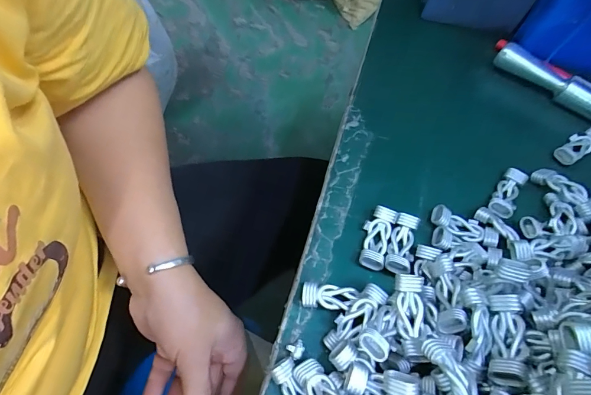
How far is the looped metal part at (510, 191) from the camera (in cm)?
26.8
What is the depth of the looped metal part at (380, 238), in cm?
24.8
